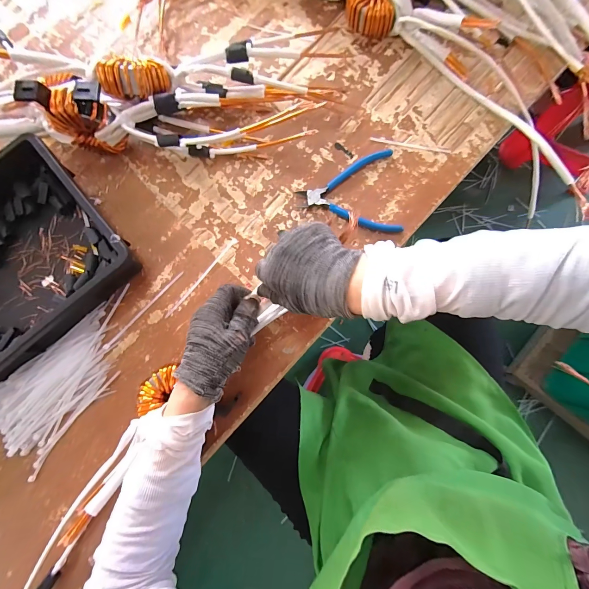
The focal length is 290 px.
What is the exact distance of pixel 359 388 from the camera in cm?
55.4

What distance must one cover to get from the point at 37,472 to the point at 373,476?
1.474 ft

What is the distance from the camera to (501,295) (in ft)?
0.69

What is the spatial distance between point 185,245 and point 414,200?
1.088 ft

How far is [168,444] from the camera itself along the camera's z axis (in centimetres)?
27.5

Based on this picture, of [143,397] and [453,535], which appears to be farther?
[143,397]

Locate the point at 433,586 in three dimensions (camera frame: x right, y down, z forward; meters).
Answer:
(0.108, 0.227, 0.224)

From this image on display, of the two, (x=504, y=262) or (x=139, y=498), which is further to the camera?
(x=139, y=498)

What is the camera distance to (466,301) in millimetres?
220

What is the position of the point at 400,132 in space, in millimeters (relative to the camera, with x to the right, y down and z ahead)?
(155, -237, 421)

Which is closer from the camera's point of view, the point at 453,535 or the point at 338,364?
the point at 453,535

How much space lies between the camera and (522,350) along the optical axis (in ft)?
3.12

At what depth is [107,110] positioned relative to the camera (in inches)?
15.36

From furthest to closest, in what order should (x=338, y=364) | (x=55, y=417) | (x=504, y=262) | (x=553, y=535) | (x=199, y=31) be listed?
(x=338, y=364)
(x=199, y=31)
(x=55, y=417)
(x=553, y=535)
(x=504, y=262)

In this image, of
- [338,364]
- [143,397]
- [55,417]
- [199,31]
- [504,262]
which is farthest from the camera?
[338,364]

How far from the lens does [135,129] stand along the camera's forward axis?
398 millimetres

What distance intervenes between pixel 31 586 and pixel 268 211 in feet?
1.76

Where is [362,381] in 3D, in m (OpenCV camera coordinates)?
(0.134, 0.172, 0.569)

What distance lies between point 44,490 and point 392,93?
28.84 inches

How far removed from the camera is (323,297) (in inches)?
10.08

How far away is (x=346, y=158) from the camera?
0.42 meters

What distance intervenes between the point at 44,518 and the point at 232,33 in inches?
29.60

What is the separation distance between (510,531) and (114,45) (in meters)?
0.82
